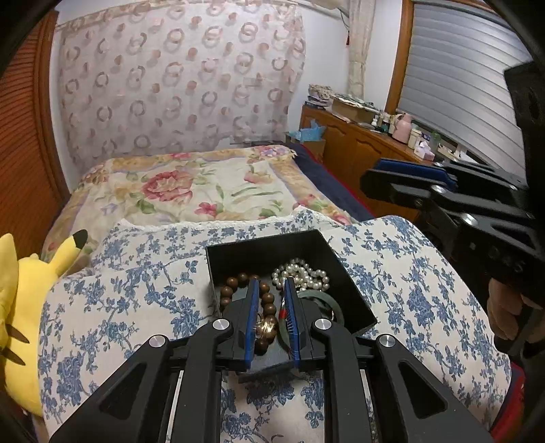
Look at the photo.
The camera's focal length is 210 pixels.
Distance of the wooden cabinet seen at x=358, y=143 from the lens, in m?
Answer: It's about 1.424 metres away.
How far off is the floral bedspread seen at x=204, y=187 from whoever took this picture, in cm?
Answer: Looks like 89.6 centimetres.
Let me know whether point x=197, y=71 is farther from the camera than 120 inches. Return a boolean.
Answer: False
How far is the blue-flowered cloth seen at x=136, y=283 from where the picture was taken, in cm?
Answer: It's 21.3 centimetres away.
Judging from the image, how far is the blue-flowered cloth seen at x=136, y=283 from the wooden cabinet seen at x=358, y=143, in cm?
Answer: Around 164.7 centimetres, point to point.
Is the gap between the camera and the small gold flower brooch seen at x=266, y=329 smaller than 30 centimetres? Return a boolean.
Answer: True
